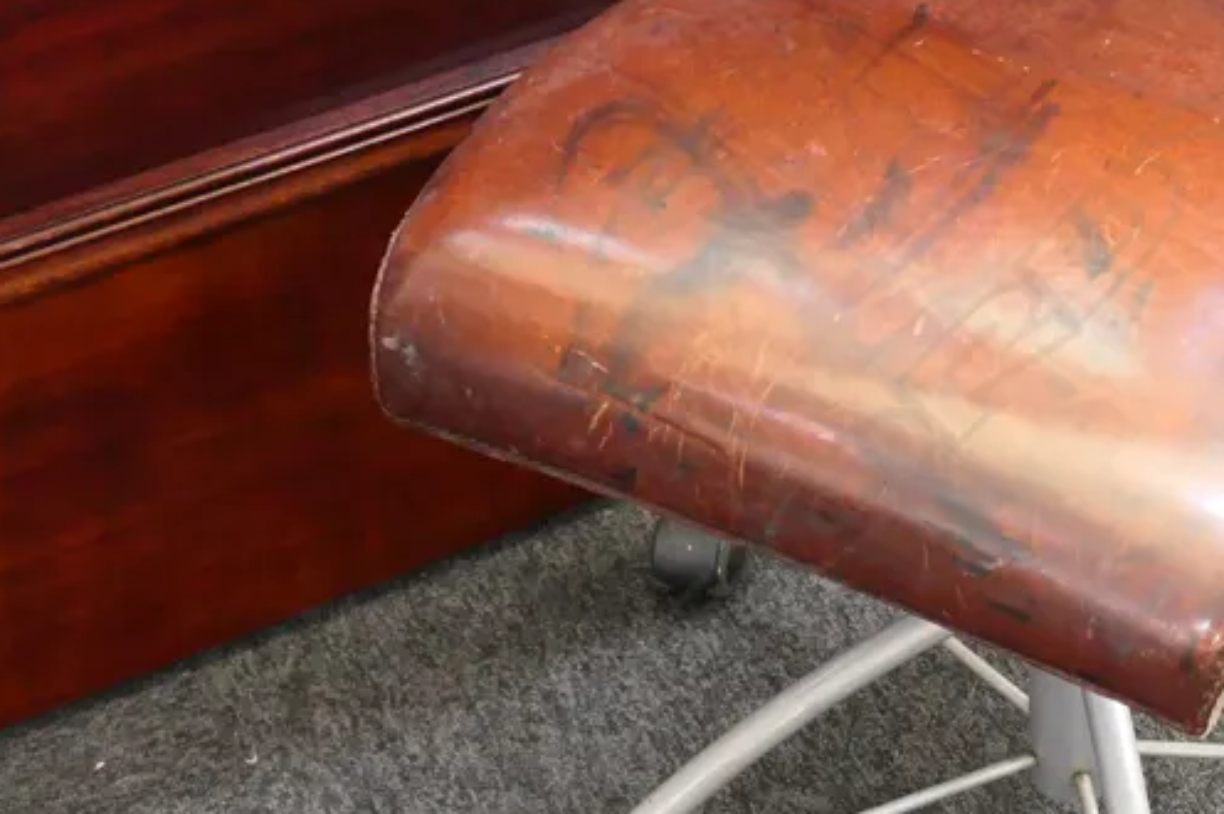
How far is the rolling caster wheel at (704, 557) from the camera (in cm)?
201.5
